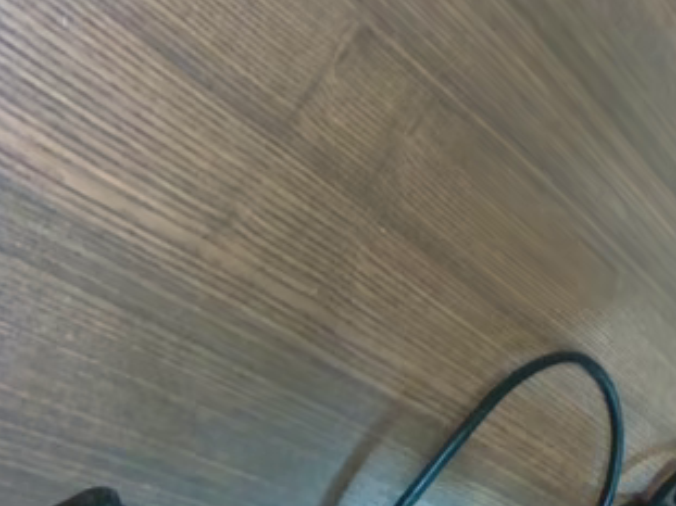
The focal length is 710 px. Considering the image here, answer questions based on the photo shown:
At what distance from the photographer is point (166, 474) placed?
0.231 m

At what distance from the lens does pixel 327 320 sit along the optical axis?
0.821 ft

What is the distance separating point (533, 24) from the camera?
27.7 centimetres

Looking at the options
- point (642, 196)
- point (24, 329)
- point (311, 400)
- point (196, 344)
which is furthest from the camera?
point (642, 196)

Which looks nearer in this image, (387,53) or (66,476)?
(66,476)

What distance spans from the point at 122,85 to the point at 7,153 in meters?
0.034

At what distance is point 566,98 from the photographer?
0.290 m

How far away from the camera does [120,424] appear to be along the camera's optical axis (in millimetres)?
223

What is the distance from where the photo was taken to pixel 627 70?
30.5 centimetres

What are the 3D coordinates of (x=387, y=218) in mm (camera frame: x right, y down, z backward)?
(19, -12, -257)

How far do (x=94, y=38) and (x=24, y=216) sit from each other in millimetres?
51

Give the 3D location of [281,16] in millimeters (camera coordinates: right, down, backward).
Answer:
(-16, -74, -231)

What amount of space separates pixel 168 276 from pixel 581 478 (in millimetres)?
220

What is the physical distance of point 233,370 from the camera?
237 millimetres

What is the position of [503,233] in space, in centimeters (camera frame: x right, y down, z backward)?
(6.8, -0.8, -28.2)

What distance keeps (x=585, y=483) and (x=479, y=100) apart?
0.193 meters

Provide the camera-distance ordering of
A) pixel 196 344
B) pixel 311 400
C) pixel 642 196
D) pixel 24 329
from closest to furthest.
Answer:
pixel 24 329
pixel 196 344
pixel 311 400
pixel 642 196

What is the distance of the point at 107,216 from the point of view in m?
0.215

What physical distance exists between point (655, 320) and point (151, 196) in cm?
25.0

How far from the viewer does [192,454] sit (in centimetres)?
23.4

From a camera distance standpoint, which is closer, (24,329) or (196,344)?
(24,329)

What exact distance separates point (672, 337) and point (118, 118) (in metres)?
0.283

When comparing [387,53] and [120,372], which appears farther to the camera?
[387,53]
